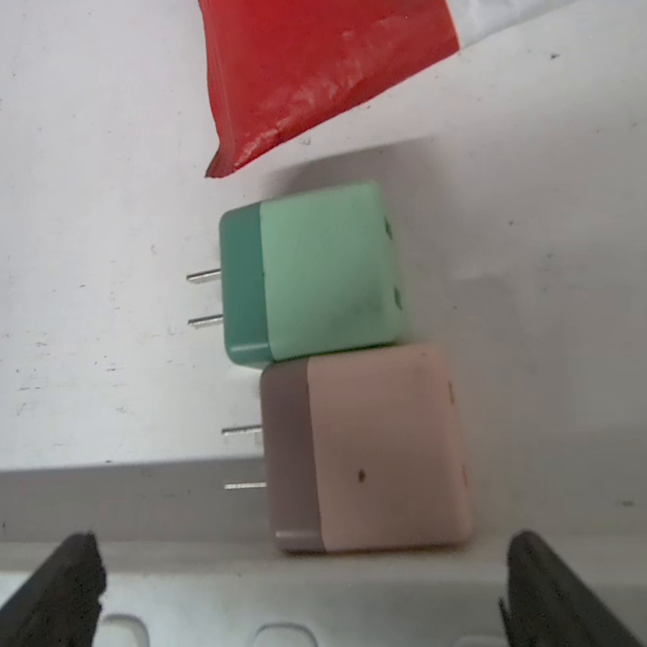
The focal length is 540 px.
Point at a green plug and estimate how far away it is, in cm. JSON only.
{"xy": [318, 272], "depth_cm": 13.8}
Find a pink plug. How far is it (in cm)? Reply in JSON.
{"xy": [368, 448], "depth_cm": 12.3}
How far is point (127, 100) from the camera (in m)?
0.210
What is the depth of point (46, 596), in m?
0.076
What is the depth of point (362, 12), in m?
0.148
